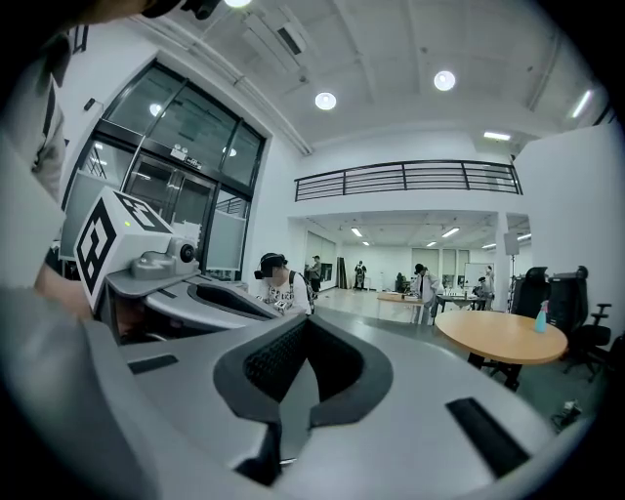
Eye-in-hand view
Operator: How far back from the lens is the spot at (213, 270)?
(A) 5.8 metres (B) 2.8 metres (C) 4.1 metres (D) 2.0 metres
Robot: B
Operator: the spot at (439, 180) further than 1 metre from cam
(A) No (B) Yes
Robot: B
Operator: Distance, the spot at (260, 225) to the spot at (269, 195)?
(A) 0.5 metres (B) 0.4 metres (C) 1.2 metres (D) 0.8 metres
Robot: D
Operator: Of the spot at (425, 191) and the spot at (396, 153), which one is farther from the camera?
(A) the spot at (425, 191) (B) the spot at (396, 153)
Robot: B
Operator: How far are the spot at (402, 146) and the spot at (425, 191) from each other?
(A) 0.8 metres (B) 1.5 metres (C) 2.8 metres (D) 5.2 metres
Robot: B
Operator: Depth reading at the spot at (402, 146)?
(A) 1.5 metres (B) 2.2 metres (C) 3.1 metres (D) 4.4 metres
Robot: C
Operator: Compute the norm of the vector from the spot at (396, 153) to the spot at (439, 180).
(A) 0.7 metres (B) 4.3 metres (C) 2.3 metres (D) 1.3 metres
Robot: D
